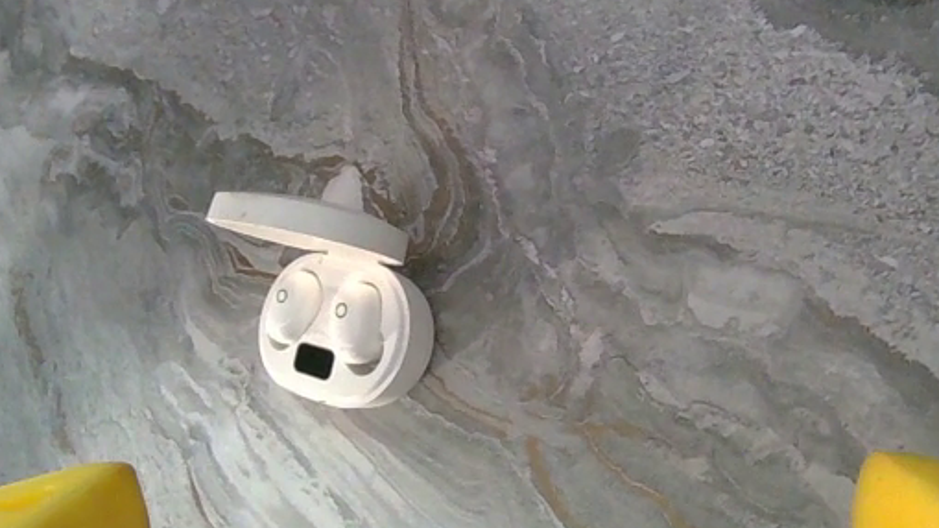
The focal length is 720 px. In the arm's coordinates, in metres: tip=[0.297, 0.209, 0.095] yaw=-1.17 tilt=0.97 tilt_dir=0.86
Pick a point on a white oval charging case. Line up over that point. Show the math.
White oval charging case: pixel (345, 331)
Going straight down, the gripper lands at: (699, 498)
Gap right in the image ≈ -0.079 m
Gap up in the image ≈ 0.043 m
Image right, in the arm's axes = (cos(yaw), sin(yaw)) = (cos(-1.17), sin(-1.17)) = (0.390, -0.921)
Image up, in the arm's axes = (-sin(yaw), cos(yaw)) = (0.921, 0.390)
Move = gap right * image right + gap up * image up = -0.079 * (0.390, -0.921) + 0.043 * (0.921, 0.390) = (0.009, 0.090) m
Goal = tip + move = (0.297, 0.209) + (0.009, 0.090) = (0.306, 0.299) m
Length of the move = sqrt(0.009^2 + 0.090^2) = 0.090 m
Lined up before moving (within 0.02 m)? 0.090 >= 0.02, so no
